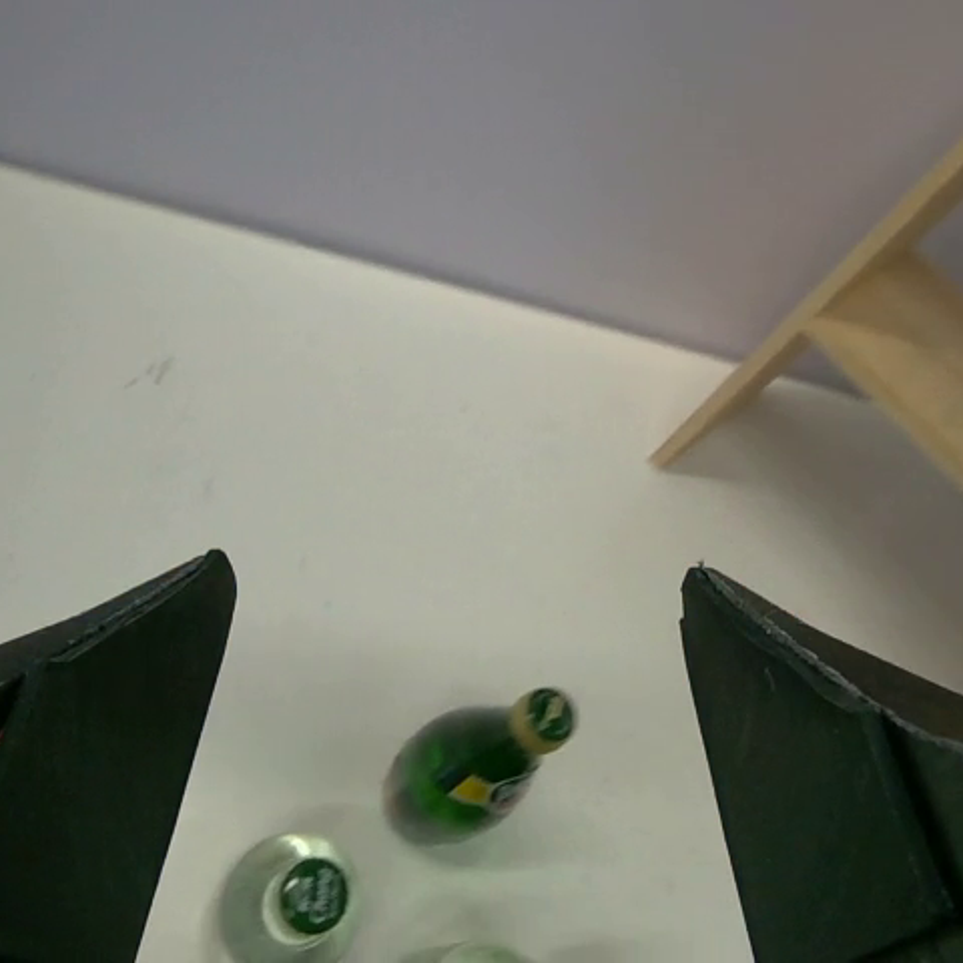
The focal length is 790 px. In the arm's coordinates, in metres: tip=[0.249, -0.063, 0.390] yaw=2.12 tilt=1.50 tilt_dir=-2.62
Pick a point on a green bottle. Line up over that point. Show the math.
Green bottle: at (464, 771)
Going straight down, the gripper lands at: (250, 841)
Error right in the picture ~ 0.099 m
Error up in the picture ~ 0.040 m
Picture right, in the arm's axes = (cos(yaw), sin(yaw)) = (cos(2.12), sin(2.12)) = (-0.522, 0.853)
Picture up, in the arm's axes = (-sin(yaw), cos(yaw)) = (-0.853, -0.522)
Move = error right * picture right + error up * picture up = 0.099 * (-0.522, 0.853) + 0.040 * (-0.853, -0.522) = (-0.086, 0.064) m
Target = tip + move = (0.249, -0.063) + (-0.086, 0.064) = (0.163, 0.001) m
Length of the move = sqrt((-0.086)**2 + 0.064**2) = 0.107 m
Lined up before the move (within 0.02 m)? 0.107 >= 0.02, so no
